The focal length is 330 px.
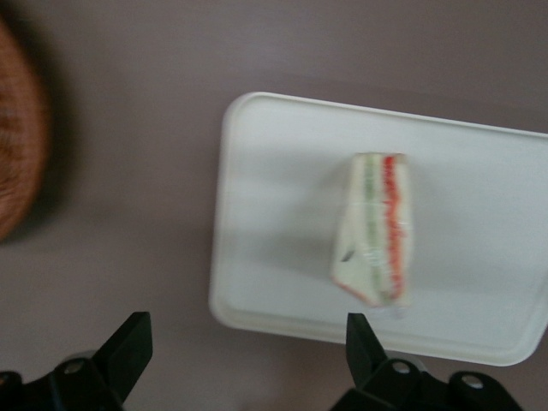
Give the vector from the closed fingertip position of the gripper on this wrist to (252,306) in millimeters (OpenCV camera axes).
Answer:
(-16, 60, 225)

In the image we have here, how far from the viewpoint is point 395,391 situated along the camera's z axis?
9.2 centimetres

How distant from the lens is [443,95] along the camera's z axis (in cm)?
30.8

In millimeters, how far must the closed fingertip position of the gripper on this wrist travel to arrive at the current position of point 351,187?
193

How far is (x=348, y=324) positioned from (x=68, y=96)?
339mm

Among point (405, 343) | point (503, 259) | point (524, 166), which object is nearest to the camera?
point (524, 166)

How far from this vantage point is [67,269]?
390 millimetres

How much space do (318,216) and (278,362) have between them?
7.89 inches

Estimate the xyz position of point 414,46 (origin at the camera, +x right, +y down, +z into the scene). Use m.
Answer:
(0.125, -0.147, 0.297)

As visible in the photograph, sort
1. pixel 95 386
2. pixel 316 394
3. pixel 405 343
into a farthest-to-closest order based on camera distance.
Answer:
1. pixel 316 394
2. pixel 405 343
3. pixel 95 386

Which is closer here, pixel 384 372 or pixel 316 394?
pixel 384 372

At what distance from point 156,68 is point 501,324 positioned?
46.1 cm

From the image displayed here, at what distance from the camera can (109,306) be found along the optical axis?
0.403m

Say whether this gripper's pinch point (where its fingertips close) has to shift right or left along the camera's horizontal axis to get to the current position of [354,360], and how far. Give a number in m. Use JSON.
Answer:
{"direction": "right", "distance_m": 0.043}

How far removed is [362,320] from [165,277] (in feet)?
0.989

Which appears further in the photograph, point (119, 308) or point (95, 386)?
point (119, 308)

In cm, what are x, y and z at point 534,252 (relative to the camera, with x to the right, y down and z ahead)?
(27.3, 4.5, 34.9)

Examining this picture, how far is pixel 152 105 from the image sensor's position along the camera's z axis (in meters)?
0.326

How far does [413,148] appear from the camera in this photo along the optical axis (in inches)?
12.74

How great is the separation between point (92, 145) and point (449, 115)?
356 mm

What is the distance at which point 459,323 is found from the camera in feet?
1.249

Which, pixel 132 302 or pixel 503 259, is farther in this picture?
pixel 132 302

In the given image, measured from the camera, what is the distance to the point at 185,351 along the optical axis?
418 millimetres

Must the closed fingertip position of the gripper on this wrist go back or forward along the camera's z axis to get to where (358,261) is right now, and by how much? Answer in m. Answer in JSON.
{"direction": "forward", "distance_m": 0.136}

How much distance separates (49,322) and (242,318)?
248 mm

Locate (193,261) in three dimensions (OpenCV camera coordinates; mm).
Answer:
(-94, 59, 377)

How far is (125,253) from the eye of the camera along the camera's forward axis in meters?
0.379
